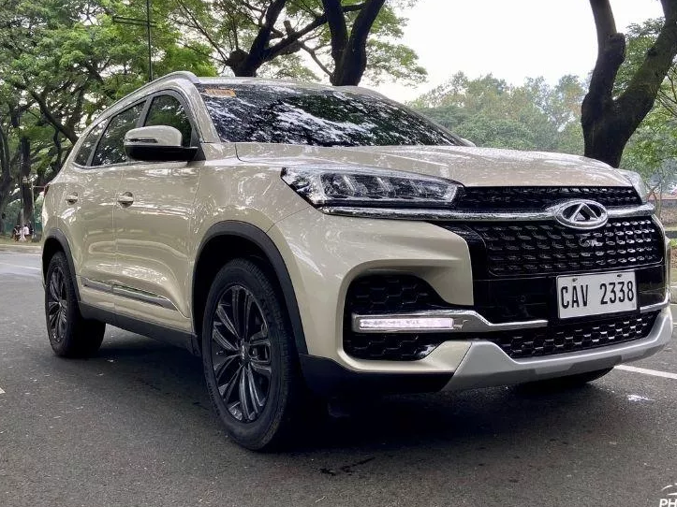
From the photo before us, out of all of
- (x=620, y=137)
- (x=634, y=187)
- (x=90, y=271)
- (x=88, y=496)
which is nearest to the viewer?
(x=88, y=496)

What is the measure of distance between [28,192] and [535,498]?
145 ft

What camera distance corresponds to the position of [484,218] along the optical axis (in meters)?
2.73

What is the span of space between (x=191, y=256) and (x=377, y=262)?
118 cm

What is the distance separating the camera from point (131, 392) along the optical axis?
428 centimetres

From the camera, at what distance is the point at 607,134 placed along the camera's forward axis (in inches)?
481

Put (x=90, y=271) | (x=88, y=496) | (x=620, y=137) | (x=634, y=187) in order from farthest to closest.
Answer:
(x=620, y=137), (x=90, y=271), (x=634, y=187), (x=88, y=496)

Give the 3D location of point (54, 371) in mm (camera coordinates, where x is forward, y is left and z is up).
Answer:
(4884, 1808, -755)

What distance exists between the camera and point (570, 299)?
2.86 meters

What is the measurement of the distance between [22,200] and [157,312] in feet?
128

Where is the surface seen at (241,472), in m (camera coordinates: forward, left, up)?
(2.91, 0.37, -0.84)

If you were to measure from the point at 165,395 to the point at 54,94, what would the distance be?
28.2 meters

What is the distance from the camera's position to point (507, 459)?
9.69 ft

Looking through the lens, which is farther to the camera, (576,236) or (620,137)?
(620,137)

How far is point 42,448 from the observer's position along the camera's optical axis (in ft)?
10.8

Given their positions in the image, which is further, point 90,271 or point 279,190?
point 90,271

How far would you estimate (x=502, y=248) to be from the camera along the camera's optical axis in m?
2.75

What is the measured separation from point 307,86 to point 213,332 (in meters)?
1.68

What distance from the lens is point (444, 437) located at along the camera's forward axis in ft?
10.7

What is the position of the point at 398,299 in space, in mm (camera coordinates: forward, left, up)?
(2687, -215, -166)

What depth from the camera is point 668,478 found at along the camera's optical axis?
2.70m

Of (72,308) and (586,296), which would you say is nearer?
(586,296)

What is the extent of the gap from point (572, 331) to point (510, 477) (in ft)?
2.01
